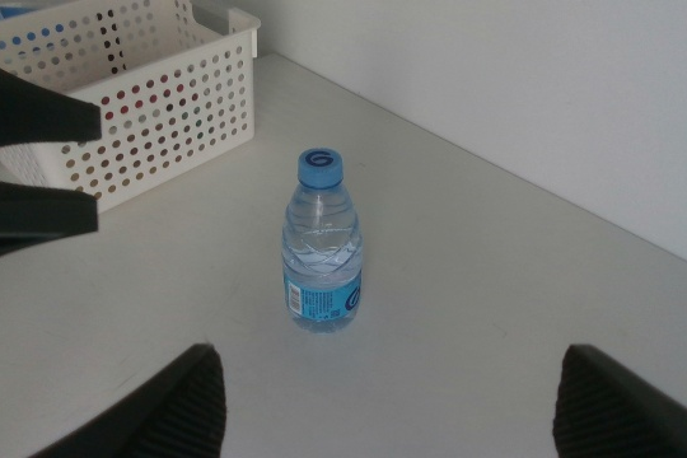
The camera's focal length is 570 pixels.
- Grasp planning: width of the bottle? [centimetres]
- 6.0 centimeters
- What depth would a depth sensor at the camera report for the bottle? [centimetres]
- 41.8 centimeters
